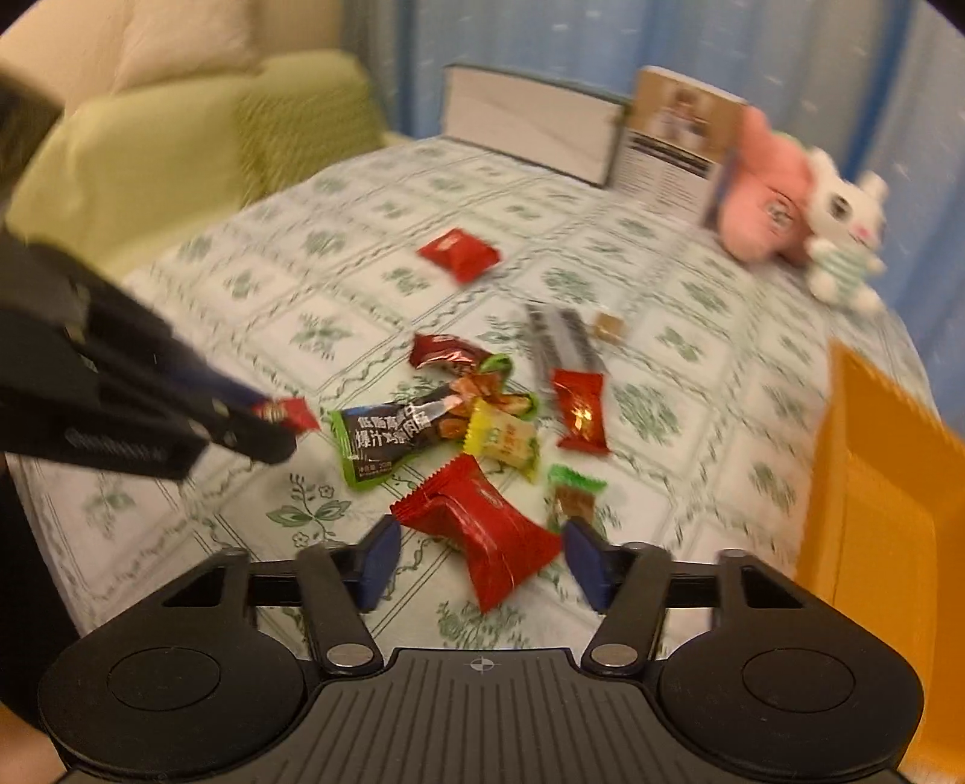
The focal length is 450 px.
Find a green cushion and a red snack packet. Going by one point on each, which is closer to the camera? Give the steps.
Green cushion: pixel (180, 144), depth ≈ 81.3 cm
Red snack packet: pixel (476, 531), depth ≈ 17.5 cm
Comparison: 17.5 < 81.3
Closer: red snack packet
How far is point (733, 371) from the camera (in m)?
0.30
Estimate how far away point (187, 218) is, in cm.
96.1
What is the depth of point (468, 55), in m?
0.92
